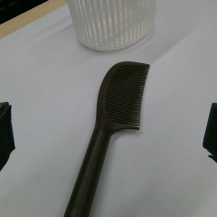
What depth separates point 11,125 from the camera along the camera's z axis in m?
0.087

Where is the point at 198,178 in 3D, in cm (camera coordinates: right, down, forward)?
(7.4, 5.8, 16.7)

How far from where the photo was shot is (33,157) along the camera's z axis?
0.187m

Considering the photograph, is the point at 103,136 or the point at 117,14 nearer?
the point at 103,136

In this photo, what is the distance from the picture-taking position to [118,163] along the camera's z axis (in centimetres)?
17.9

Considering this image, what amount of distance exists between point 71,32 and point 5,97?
16.1 centimetres

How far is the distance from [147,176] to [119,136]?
0.150 ft

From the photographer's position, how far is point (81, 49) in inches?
11.63

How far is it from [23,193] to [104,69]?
0.568ft

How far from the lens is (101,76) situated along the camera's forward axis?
0.252 m

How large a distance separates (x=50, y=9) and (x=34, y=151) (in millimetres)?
365

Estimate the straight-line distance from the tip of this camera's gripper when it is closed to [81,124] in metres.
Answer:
0.101

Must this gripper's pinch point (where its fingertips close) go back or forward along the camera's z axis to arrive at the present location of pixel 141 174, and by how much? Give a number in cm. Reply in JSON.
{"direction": "forward", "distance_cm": 5.9}

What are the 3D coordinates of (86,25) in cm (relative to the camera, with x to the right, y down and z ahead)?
(-3.0, -11.1, 26.1)

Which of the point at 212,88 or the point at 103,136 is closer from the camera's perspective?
the point at 103,136

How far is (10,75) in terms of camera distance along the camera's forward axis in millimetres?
270

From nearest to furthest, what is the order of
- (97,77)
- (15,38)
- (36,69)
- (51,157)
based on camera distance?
(51,157), (97,77), (36,69), (15,38)

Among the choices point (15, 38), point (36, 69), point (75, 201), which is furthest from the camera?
point (15, 38)

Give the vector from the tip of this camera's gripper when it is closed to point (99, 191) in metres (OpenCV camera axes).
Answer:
(-0.010, 0.063, 0.052)

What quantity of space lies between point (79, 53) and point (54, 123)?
4.93 inches

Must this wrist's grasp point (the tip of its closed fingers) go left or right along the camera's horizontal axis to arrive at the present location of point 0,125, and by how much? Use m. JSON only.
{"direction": "left", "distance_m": 0.047}

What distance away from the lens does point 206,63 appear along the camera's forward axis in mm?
253

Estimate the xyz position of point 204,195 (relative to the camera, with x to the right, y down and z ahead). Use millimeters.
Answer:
(75, 69, 159)

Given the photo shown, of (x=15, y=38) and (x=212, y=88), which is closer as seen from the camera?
(x=212, y=88)

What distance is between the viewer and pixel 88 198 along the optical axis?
15.7 centimetres

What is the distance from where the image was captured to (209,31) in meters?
0.296

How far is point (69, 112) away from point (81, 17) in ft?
0.419
